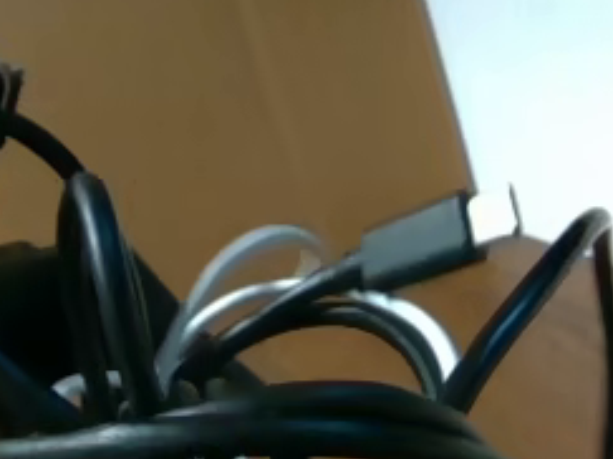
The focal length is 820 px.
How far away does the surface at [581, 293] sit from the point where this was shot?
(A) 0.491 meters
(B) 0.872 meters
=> B
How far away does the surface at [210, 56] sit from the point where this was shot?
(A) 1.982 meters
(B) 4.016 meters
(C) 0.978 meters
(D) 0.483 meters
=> C
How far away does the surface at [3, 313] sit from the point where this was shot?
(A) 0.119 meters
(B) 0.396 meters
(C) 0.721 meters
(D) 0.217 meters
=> D
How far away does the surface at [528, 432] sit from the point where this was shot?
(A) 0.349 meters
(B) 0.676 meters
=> B
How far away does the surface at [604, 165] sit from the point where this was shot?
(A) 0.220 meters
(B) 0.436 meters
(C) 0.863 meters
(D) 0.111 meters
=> C
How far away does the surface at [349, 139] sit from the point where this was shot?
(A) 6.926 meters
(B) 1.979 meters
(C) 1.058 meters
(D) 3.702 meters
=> C
